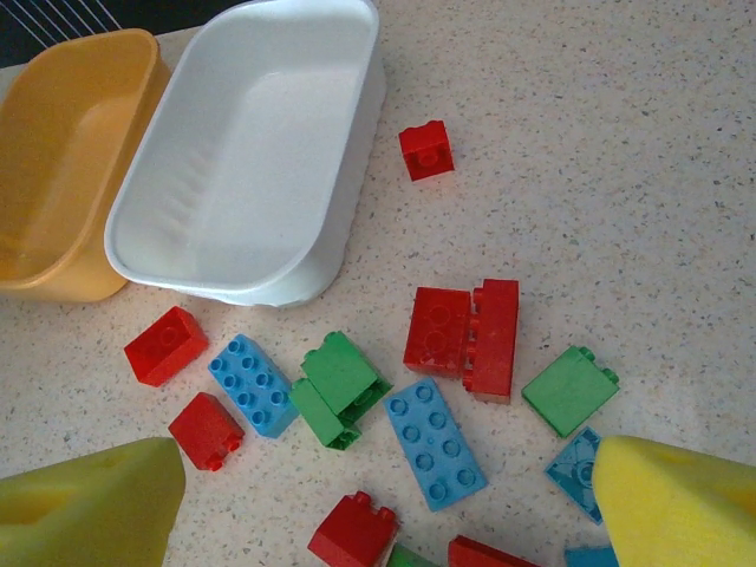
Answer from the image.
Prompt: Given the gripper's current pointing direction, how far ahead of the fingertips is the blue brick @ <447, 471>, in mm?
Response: Still 104 millimetres.

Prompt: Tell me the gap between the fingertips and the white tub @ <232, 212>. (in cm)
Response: 31.8 centimetres, roughly.

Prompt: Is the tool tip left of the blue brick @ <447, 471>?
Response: Yes

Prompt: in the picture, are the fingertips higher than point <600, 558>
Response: Yes.

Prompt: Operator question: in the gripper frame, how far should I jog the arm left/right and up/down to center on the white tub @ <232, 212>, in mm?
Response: Aligning the claw with the white tub @ <232, 212> in gripper coordinates takes 121 millimetres left and 37 millimetres down.

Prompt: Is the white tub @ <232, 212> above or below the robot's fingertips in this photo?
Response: In the photo, the white tub @ <232, 212> is above the robot's fingertips.

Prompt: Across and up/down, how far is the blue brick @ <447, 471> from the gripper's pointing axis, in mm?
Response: Move the gripper 33 millimetres right and 119 millimetres down.

